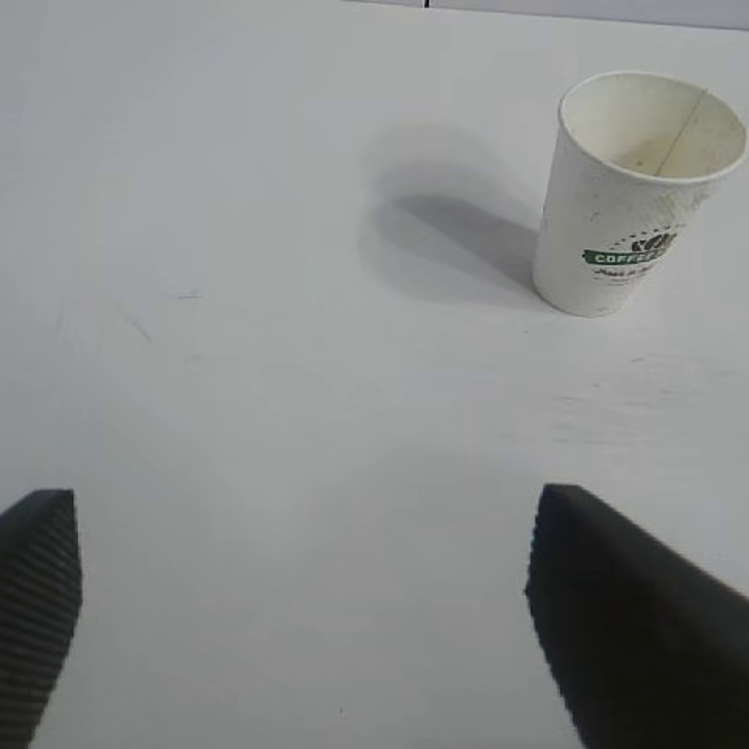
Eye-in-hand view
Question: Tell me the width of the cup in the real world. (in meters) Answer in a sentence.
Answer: The true width of the cup is 0.078 m.

